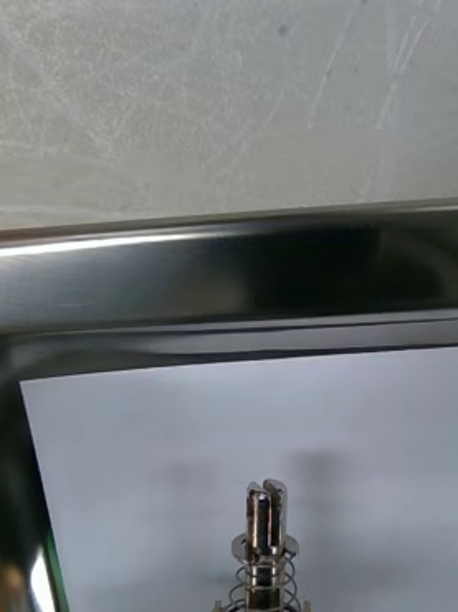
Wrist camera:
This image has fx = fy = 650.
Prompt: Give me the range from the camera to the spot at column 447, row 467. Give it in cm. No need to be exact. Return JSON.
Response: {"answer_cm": 11}

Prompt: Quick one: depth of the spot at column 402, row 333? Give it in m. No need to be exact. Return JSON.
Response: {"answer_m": 0.10}

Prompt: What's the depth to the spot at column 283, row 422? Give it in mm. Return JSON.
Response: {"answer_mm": 106}

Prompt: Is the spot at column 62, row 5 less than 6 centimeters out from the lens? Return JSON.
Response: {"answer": false}

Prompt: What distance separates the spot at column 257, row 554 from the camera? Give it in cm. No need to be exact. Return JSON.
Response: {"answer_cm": 9}

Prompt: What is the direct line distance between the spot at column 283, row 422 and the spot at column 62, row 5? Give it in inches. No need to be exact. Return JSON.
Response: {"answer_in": 3}

